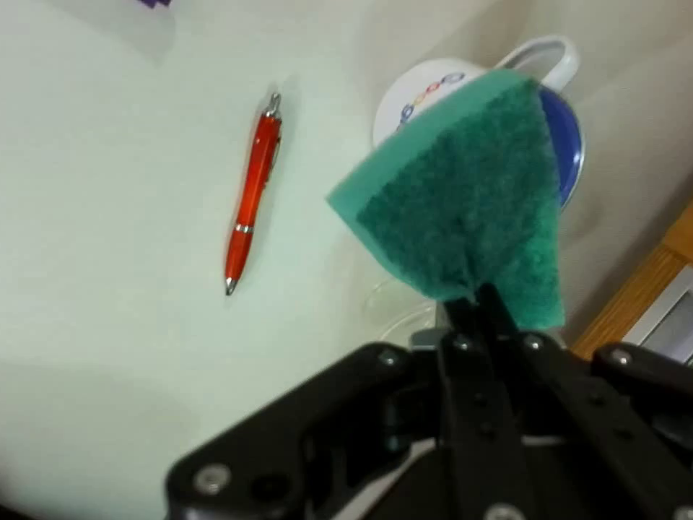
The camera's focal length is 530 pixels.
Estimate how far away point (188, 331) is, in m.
0.373
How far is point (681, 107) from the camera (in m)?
0.390
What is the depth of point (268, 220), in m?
0.347
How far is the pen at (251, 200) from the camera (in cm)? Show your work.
Actual size ≈ 13.8 cm
Edge pixels: (229, 295), (277, 92)
Size in the image = √((277 - 229)² + (295 - 92)²) = 209 px
Distance from the camera = focal length × actual size / size in the image = 530 × 13.8 / 209 = 35.0 cm
